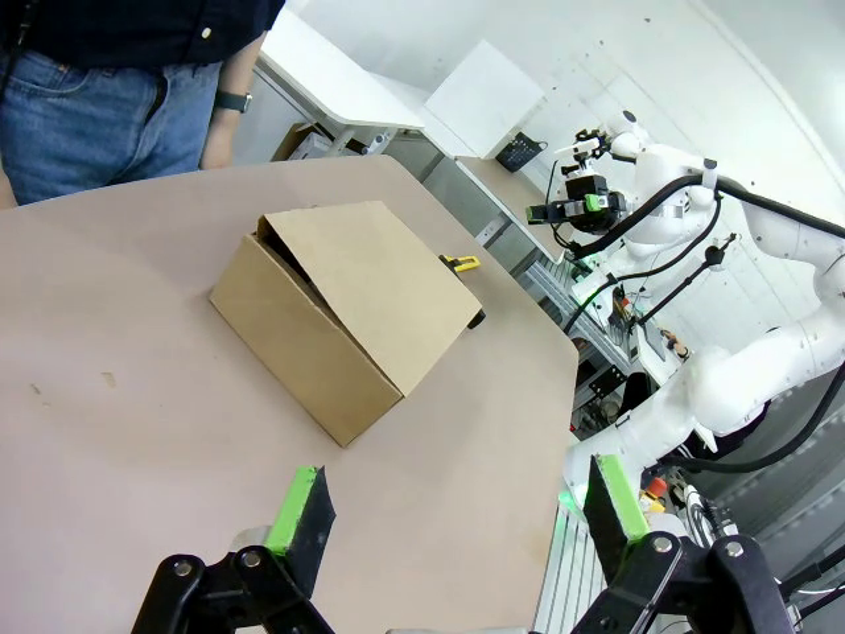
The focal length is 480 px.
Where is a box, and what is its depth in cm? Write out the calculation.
Location: (341, 300)
Edges: (260, 218), (418, 382)
Apparent span = √((418 − 260)² + (382 − 218)²) = 228 px
True span ≈ 19.2 cm
Distance = focal length × true span ÷ apparent span = 480 × 19.2 ÷ 228 = 40.4 cm
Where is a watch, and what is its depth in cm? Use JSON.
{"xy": [225, 99], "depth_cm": 64.4}
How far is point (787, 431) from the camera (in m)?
2.638
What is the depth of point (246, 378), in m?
0.378
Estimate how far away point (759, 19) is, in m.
2.135
